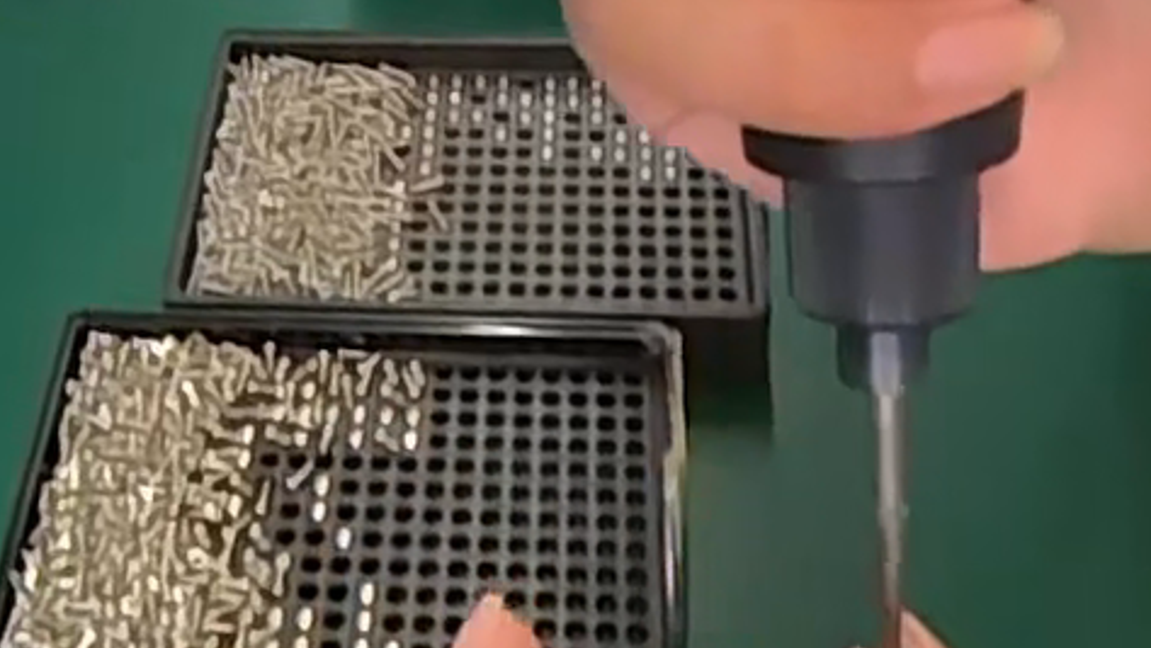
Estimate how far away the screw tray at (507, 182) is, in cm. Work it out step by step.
Endpoints: (193, 182), (763, 213)
True size ≈ 14.0 cm
Size in pixels = √((763 − 193)² + (213 − 182)²) = 571 px
Focal length ≈ 1580 px
Depth = focal length × true size ÷ size in pixels = 1580 × 14.0 ÷ 571 = 38.7 cm
